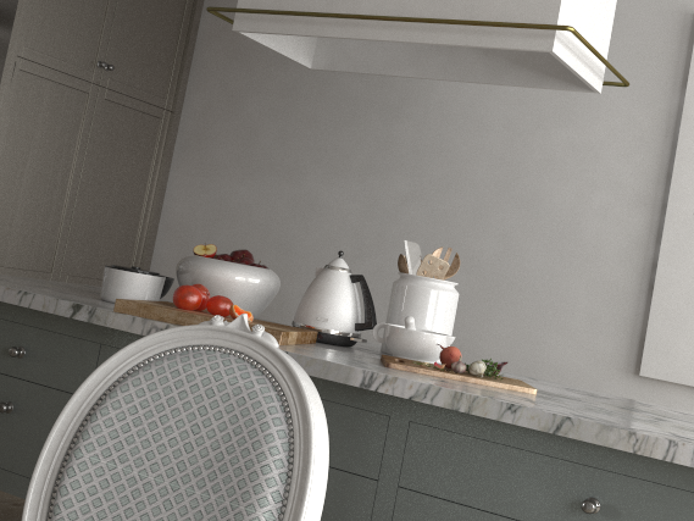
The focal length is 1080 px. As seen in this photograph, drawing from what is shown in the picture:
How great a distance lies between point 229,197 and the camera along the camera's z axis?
476 cm

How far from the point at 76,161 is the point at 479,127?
165cm

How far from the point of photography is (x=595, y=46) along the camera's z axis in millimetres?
2681

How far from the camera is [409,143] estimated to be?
4358 mm

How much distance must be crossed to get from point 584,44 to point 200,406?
1577 millimetres

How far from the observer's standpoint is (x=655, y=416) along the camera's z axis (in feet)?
7.61

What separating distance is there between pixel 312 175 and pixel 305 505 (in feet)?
11.6

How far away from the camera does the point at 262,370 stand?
1.20m

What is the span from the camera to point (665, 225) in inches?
149

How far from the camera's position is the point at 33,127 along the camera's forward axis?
4231 mm

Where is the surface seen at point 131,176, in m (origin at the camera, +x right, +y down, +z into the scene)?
(-0.95, -0.37, 4.76)

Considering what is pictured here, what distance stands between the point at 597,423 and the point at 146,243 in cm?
328

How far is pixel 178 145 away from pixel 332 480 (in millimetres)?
2922

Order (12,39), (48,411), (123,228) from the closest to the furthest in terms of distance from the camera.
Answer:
(48,411) → (12,39) → (123,228)

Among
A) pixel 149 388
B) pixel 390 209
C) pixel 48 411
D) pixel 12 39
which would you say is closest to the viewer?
pixel 149 388

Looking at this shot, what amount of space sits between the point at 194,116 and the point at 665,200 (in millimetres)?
2160

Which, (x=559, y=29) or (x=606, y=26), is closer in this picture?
(x=559, y=29)

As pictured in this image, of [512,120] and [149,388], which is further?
[512,120]

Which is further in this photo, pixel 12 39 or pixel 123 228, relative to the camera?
pixel 123 228

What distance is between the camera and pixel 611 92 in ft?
13.0

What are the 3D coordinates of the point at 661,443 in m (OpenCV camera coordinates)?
(0.54, 0.31, 1.87)

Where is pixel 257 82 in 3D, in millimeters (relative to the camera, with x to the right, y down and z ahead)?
(-393, -787, 4751)

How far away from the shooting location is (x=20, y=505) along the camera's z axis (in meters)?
3.50
